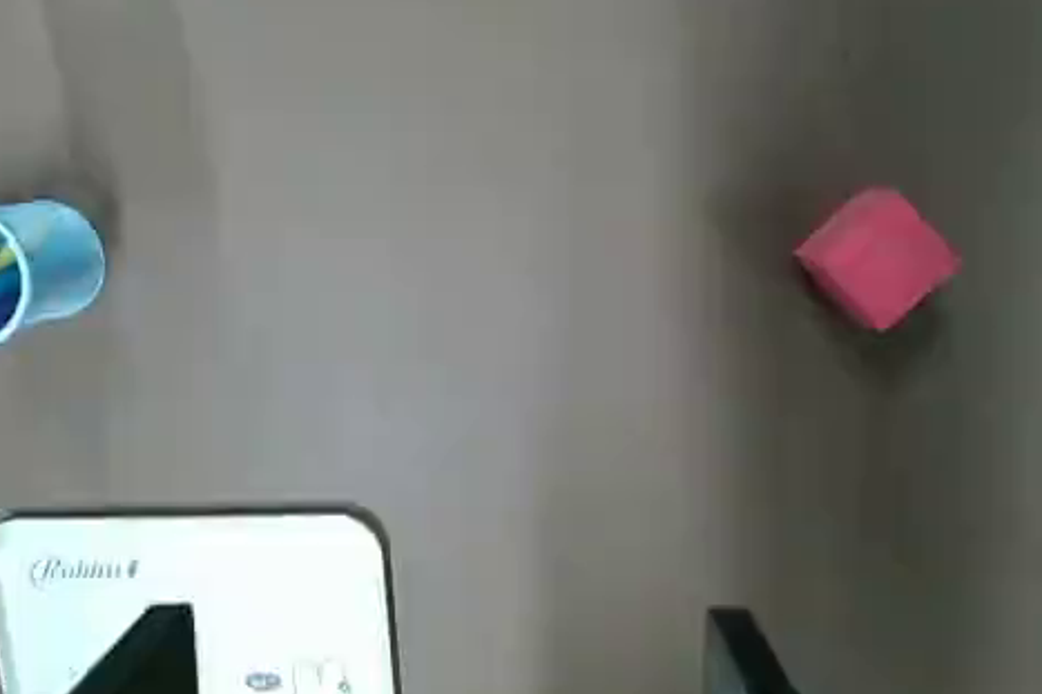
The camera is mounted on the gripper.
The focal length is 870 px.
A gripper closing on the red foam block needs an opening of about 0.071 metres.
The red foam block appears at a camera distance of 0.517 metres.
